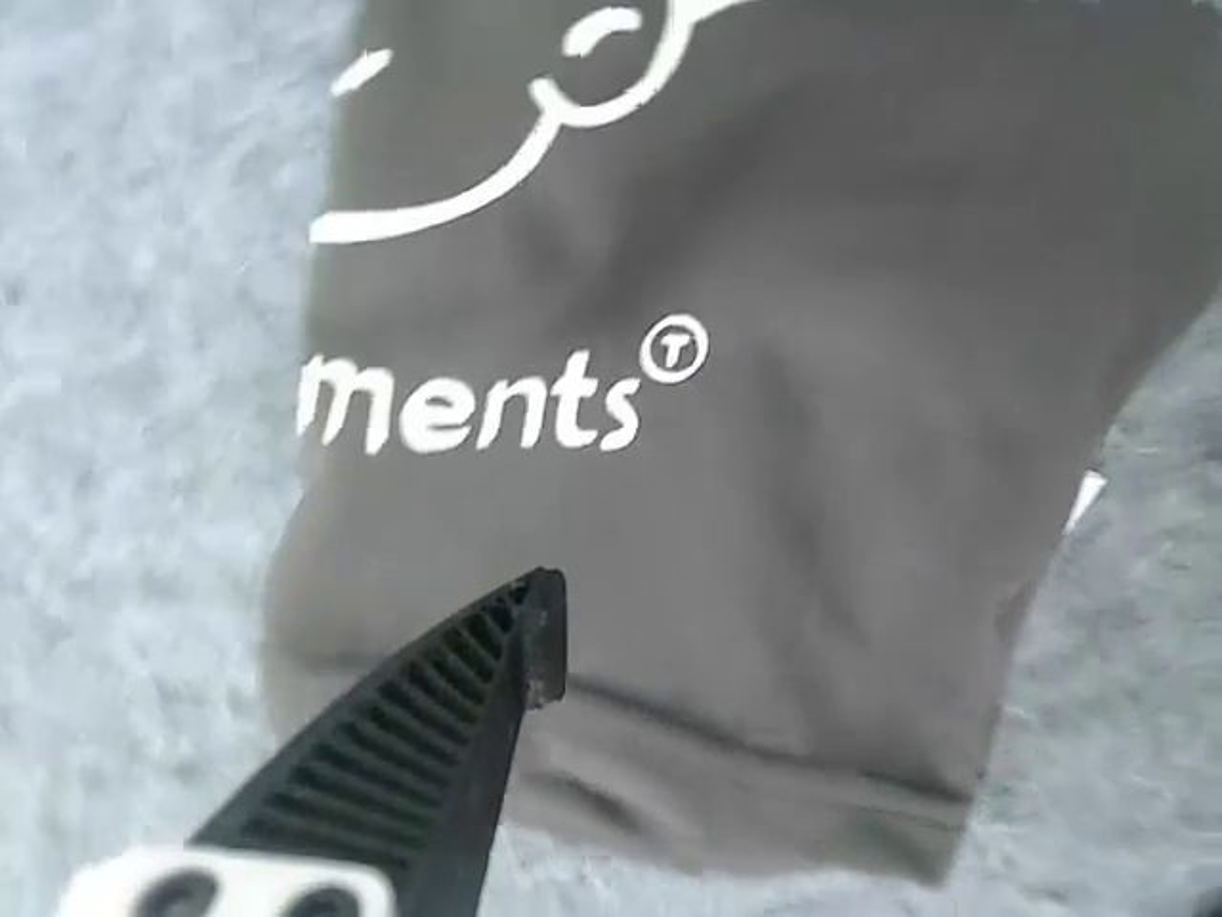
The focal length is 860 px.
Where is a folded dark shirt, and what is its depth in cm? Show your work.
Pixel: (764, 383)
Edge pixels: (304, 415), (1100, 442)
Size in the image = √((1100 - 304)² + (442 - 415)²) = 796 px
Real size ≈ 16.2 cm
Distance from the camera = focal length · real size / size in the image = 860 · 16.2 / 796 = 17.5 cm
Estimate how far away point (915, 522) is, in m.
0.166
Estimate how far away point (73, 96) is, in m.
0.174
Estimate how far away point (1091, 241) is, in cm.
15.0
